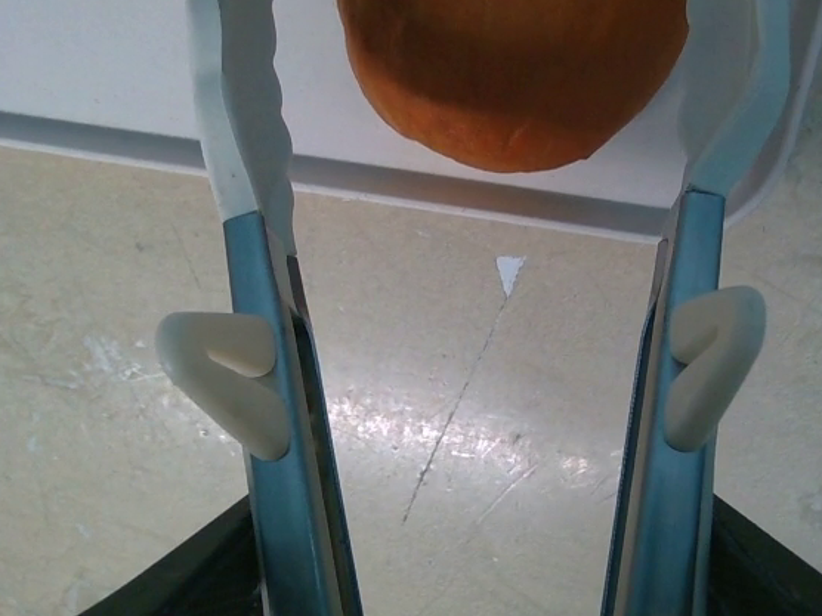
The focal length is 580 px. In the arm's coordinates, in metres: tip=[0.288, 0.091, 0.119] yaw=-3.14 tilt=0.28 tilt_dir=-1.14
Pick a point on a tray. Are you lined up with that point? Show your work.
Tray: at (99, 92)
Going straight down, the gripper lands at: (516, 334)
Error right in the image ≈ -0.144 m
Error up in the image ≈ 0.084 m
Image right, in the arm's axes = (cos(yaw), sin(yaw)) = (cos(-3.14), sin(-3.14)) = (-1.000, -0.002)
Image up, in the arm's axes = (-sin(yaw), cos(yaw)) = (0.002, -1.000)
Move = error right × image right + error up × image up = -0.144 × (-1.000, -0.002) + 0.084 × (0.002, -1.000) = (0.144, -0.084) m
Goal = tip + move = (0.288, 0.091) + (0.144, -0.084) = (0.432, 0.007) m
Distance to move = √(0.144² + (-0.084)²) = 0.167 m
Lined up (within 0.02 m)? 0.167 ≥ 0.02, so no
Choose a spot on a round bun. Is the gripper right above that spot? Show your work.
Round bun: at (506, 64)
Going straight down, the gripper lands at: (516, 334)
Error right in the image ≈ 0.001 m
Error up in the image ≈ 0.076 m
Image right, in the arm's axes = (cos(yaw), sin(yaw)) = (cos(-3.14), sin(-3.14)) = (-1.000, -0.002)
Image up, in the arm's axes = (-sin(yaw), cos(yaw)) = (0.002, -1.000)
Move = error right × image right + error up × image up = 0.001 × (-1.000, -0.002) + 0.076 × (0.002, -1.000) = (-0.001, -0.076) m
Goal = tip + move = (0.288, 0.091) + (-0.001, -0.076) = (0.287, 0.015) m
Distance to move = √((-0.001)² + (-0.076)²) = 0.076 m
Lined up (within 0.02 m)? 0.076 ≥ 0.02, so no
